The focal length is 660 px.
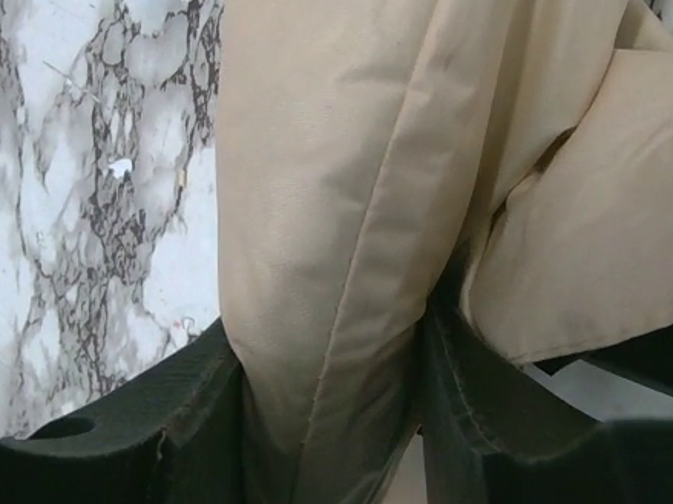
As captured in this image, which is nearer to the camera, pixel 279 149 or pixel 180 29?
pixel 279 149

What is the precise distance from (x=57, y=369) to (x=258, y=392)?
0.150 m

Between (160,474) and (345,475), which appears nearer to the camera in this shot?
(160,474)

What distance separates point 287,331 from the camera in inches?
4.06

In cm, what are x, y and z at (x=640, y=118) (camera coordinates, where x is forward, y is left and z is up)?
(10.3, -4.9, 2.2)

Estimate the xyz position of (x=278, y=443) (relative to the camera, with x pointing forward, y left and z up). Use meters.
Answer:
(0.110, 0.009, -0.031)

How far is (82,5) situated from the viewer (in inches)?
7.77

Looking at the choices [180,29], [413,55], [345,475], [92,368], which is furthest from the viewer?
[92,368]

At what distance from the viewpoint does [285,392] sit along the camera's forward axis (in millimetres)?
107

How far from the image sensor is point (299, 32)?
97 mm

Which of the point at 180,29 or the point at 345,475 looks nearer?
the point at 345,475

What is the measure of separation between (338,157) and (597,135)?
4.5 centimetres

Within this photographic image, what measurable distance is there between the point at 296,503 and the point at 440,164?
0.062 m

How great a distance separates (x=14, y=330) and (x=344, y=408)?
0.568 feet

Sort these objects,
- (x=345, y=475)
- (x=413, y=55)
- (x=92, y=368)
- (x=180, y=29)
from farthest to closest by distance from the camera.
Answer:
(x=92, y=368)
(x=180, y=29)
(x=345, y=475)
(x=413, y=55)

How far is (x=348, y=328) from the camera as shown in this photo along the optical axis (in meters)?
0.103

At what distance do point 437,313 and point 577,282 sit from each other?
0.026m

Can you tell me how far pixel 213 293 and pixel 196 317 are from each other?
10 mm

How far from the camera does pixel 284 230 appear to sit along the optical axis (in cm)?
10.0

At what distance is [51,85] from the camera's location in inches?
8.26

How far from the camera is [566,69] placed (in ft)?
0.335

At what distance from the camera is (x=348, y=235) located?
98 mm

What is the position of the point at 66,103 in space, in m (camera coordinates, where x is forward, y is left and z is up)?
(0.208, 0.083, 0.046)
